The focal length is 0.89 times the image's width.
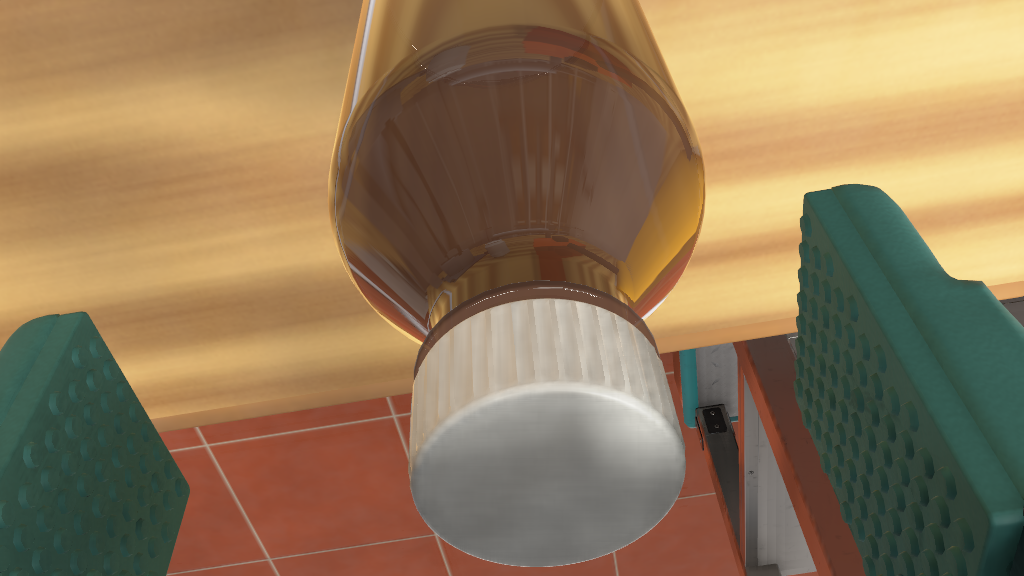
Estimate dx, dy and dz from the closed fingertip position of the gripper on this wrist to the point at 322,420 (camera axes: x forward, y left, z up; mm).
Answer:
(1269, 284, -194)

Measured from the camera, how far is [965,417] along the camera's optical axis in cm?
8.4

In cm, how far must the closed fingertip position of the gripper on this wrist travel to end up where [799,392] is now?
4.9

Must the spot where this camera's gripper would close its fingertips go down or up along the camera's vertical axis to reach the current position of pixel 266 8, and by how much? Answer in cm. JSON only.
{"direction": "up", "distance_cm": 8.8}

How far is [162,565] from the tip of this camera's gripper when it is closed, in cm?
5.3

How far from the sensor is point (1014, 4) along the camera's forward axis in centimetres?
26.6

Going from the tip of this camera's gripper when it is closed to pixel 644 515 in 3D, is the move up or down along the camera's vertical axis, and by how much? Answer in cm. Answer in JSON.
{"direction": "down", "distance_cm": 1.9}

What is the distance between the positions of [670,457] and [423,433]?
2.9 centimetres

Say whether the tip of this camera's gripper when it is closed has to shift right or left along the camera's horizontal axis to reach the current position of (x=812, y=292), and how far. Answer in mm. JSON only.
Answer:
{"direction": "right", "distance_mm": 45}

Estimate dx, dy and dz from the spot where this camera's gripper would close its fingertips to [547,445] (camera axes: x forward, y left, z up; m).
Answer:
(-0.025, -0.011, -0.009)

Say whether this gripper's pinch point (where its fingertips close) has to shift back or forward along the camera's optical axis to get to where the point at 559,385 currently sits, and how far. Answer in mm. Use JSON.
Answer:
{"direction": "back", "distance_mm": 30}

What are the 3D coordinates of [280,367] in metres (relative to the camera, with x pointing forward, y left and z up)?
(0.337, 0.086, -0.029)

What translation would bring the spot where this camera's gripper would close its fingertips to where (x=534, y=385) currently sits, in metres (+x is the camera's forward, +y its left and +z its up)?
(-0.030, -0.009, -0.001)

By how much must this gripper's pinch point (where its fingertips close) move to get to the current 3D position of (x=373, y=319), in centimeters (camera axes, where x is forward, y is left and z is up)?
(19.5, 4.3, -0.2)

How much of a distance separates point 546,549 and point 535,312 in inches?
1.26

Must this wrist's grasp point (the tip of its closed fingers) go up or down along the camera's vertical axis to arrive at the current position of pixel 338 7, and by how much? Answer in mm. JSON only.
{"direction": "up", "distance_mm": 88}

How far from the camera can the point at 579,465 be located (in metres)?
0.109

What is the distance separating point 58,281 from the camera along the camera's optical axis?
12.13 inches

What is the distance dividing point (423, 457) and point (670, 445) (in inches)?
1.14

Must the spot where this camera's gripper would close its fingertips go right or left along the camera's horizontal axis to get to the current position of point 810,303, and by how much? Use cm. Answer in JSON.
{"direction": "right", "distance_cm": 4.6}
